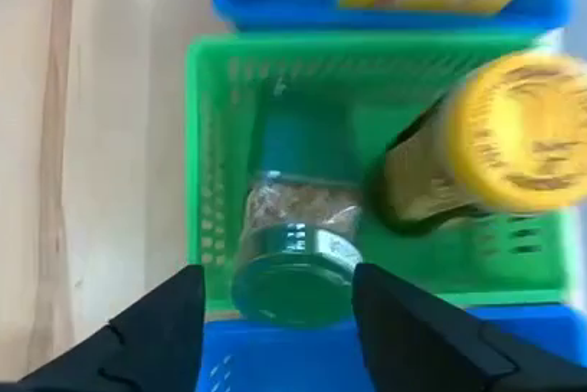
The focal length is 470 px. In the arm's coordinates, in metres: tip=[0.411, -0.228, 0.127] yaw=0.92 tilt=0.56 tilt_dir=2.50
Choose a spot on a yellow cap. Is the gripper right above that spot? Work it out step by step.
Yellow cap: at (501, 147)
Spot straight below the gripper: (278, 292)
Offset right in the image ≈ 0.063 m
Offset up in the image ≈ 0.041 m
Image right, in the arm's axes = (cos(yaw), sin(yaw)) = (cos(0.92), sin(0.92)) = (0.606, 0.796)
Image up, in the arm's axes = (-sin(yaw), cos(yaw)) = (-0.796, 0.606)
Move = offset right × image right + offset up × image up = 0.063 × (0.606, 0.796) + 0.041 × (-0.796, 0.606) = (0.006, 0.075) m
Goal = tip + move = (0.411, -0.228) + (0.006, 0.075) = (0.417, -0.153) m
Distance to move = √(0.006² + 0.075²) = 0.075 m
Lined up (within 0.02 m)? 0.075 ≥ 0.02, so no
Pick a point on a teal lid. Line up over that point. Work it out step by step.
Teal lid: at (289, 241)
Spot straight below the gripper: (278, 292)
Offset right in the image ≈ 0.003 m
Offset up in the image ≈ 0.016 m
Image right, in the arm's axes = (cos(yaw), sin(yaw)) = (cos(0.92), sin(0.92)) = (0.606, 0.796)
Image up, in the arm's axes = (-sin(yaw), cos(yaw)) = (-0.796, 0.606)
Move = offset right × image right + offset up × image up = 0.003 × (0.606, 0.796) + 0.016 × (-0.796, 0.606) = (-0.011, 0.012) m
Goal = tip + move = (0.411, -0.228) + (-0.011, 0.012) = (0.400, -0.216) m
Distance to move = √((-0.011)² + 0.012²) = 0.016 m
Already lined up (within 0.02 m)? 0.016 < 0.02, so yes
